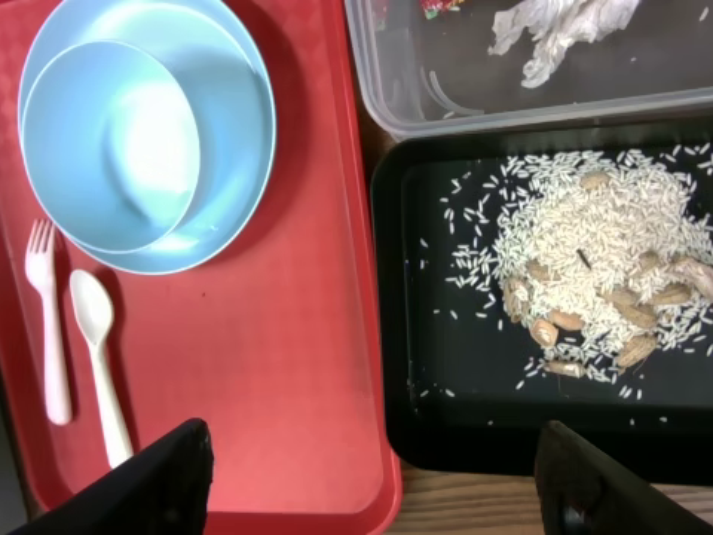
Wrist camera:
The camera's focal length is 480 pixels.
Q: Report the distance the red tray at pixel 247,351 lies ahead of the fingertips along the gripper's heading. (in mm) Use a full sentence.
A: The gripper's remaining advance to be level with the red tray at pixel 247,351 is 204 mm.
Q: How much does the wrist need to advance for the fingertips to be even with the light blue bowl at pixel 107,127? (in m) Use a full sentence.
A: The axial distance from the jaws to the light blue bowl at pixel 107,127 is 0.257 m.
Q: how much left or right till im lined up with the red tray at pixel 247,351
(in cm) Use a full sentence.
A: The left-right offset of the red tray at pixel 247,351 with respect to the end effector is 8.7 cm left.
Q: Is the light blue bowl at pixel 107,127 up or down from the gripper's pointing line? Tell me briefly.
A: Shift up.
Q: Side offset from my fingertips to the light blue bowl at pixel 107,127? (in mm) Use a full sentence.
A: The off-center distance of the light blue bowl at pixel 107,127 from the gripper centerline is 179 mm left.
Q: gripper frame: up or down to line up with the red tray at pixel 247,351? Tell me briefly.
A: It's down in the gripper's frame.
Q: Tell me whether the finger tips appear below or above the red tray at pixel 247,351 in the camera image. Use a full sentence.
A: In the camera image, the finger tips are below the red tray at pixel 247,351.
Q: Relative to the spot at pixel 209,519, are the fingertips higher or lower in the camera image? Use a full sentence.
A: The fingertips are higher in the camera image.
